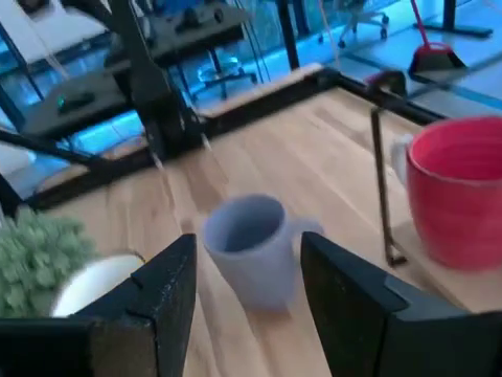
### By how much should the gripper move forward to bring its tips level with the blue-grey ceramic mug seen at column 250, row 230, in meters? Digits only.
0.246

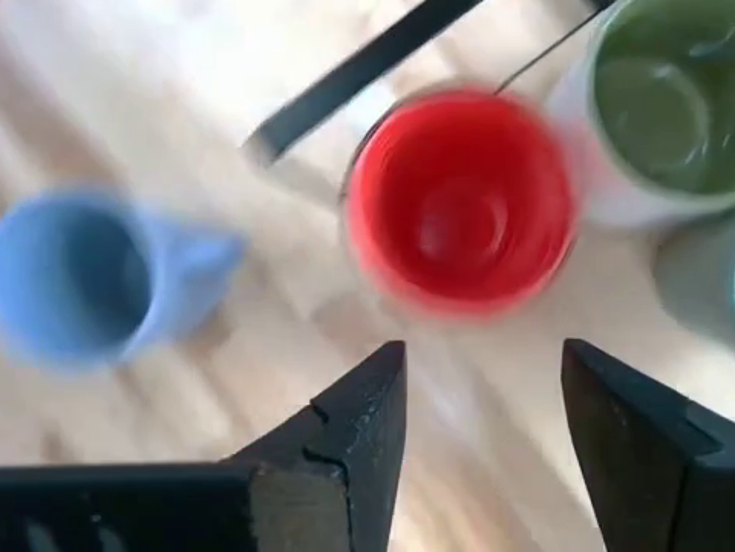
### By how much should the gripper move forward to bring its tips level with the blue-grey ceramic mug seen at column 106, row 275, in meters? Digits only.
0.194

